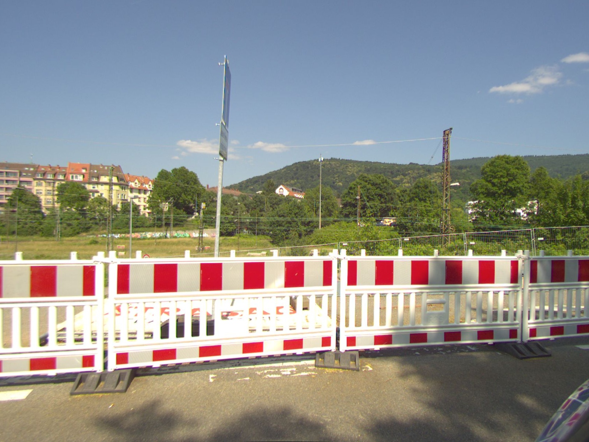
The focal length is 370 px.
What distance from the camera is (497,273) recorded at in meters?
18.6

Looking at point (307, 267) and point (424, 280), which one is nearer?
point (424, 280)

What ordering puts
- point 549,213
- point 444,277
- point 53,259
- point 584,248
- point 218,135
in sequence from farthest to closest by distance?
point 53,259 → point 549,213 → point 584,248 → point 444,277 → point 218,135

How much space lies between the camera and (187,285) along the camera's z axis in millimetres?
23223

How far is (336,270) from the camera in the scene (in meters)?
24.2

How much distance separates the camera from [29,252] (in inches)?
2496

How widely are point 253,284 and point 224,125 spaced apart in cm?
1836

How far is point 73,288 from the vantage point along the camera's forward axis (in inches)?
1034

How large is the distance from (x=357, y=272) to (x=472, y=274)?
6.59m

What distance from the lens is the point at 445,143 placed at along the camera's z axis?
34.8 meters

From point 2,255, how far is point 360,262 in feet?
211

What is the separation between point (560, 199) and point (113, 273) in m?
32.5

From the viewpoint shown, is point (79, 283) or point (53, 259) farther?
point (53, 259)

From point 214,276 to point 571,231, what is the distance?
2382 centimetres

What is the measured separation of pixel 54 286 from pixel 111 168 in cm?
4582

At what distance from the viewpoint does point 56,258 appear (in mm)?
58106

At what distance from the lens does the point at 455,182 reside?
33.9 metres

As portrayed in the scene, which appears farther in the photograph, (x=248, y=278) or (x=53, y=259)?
(x=53, y=259)

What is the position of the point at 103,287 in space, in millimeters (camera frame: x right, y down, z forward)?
(-13802, 4625, 26092)

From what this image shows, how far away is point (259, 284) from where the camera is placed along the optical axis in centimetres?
2106

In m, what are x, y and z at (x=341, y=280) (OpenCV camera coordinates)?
(2.50, 3.08, 19.75)

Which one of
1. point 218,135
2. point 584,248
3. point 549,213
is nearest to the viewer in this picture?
point 218,135

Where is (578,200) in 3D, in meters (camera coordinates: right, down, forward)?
(18.76, -1.32, 24.57)
